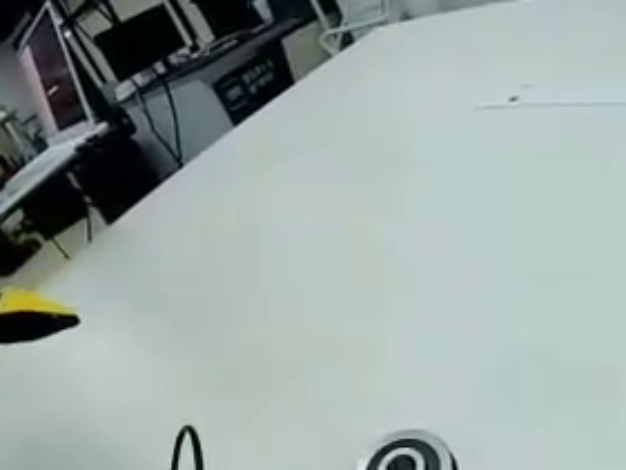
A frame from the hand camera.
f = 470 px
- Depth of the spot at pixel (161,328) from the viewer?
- 14.1 in
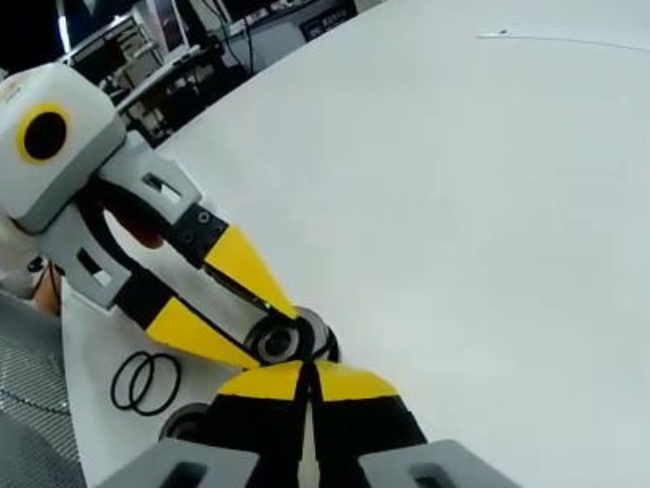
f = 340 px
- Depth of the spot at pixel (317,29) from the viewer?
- 73.0 in
